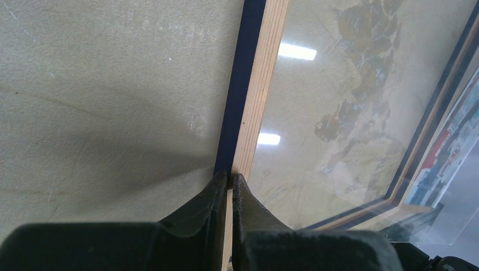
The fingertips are 1.7 centimetres off the work surface.
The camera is 12.3 centimetres above the work surface.
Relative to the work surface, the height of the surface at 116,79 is 0.0 centimetres.
